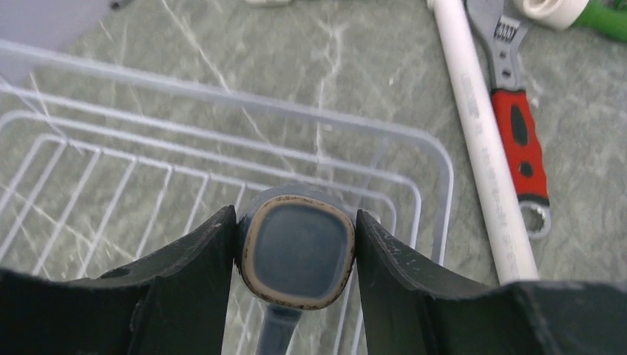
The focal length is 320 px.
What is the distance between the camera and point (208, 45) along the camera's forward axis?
12.22 inches

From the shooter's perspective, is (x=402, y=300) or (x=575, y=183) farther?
(x=575, y=183)

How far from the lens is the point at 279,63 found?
0.304 meters

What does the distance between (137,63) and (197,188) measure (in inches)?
5.72

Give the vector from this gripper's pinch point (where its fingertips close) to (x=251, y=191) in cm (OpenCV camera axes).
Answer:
(-4.4, -0.8, 11.4)

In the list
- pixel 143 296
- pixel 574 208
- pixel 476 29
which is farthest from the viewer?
pixel 476 29

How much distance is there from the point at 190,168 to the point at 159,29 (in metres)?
0.158

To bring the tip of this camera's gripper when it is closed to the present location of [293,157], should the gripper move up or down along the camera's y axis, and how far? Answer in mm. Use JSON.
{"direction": "up", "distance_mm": 37}

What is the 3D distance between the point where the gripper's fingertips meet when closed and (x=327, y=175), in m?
0.122

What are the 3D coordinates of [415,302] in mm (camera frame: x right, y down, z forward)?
(20, 24, 63)

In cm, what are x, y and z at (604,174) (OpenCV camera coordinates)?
(25.0, -0.4, 27.0)

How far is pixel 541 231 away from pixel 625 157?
0.117m

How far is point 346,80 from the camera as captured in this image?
0.979ft

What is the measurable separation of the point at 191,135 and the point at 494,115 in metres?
0.266

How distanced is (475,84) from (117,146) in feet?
1.022

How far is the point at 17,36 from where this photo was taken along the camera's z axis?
0.282m

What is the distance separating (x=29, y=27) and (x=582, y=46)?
52.3 cm

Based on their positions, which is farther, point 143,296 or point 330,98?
point 330,98

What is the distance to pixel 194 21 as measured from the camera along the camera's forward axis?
0.320 metres

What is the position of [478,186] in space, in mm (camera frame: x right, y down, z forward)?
(131, 6, 250)

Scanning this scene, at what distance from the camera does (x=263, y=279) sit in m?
0.121

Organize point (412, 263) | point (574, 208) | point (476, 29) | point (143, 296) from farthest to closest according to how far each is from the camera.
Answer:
point (476, 29)
point (574, 208)
point (412, 263)
point (143, 296)

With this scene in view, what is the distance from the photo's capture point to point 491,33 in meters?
0.304

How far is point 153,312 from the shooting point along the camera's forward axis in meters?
0.064

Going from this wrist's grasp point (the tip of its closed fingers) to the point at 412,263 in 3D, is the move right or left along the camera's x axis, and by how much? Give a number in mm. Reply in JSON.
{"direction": "right", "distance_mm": 33}

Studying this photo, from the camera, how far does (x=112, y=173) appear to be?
267 millimetres

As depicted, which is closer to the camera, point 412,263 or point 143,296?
point 143,296
